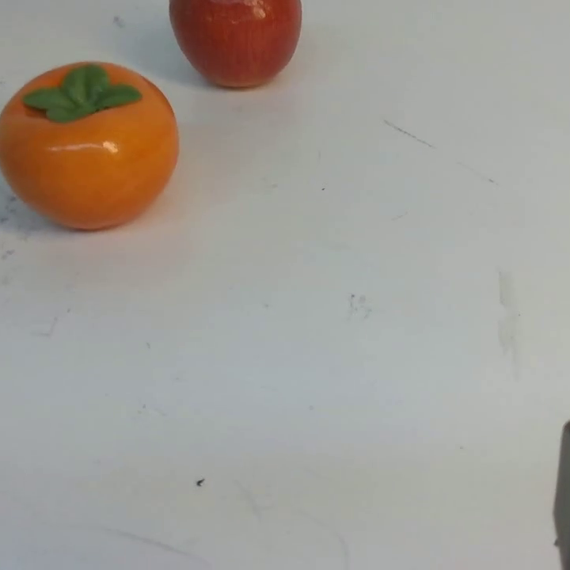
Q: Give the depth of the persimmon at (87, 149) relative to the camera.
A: 12.5 inches
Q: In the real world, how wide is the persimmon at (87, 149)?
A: 3.2 inches
